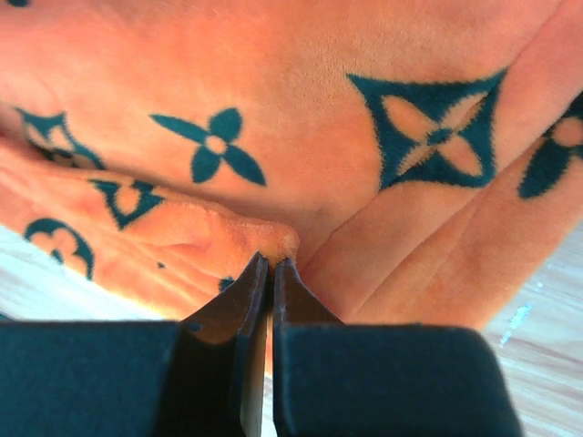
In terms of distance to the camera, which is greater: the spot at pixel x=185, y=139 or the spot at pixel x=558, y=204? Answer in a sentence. The spot at pixel x=185, y=139 sits farther back.
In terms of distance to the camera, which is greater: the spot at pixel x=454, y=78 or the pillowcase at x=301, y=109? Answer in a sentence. The pillowcase at x=301, y=109 sits farther back.
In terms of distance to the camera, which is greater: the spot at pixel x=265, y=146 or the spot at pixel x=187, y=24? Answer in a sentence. The spot at pixel x=265, y=146 sits farther back.
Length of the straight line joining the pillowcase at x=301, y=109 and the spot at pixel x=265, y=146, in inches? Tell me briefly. Straight line: 1.0 inches.
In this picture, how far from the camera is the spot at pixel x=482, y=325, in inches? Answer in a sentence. The spot at pixel x=482, y=325 sits about 6.7 inches away.
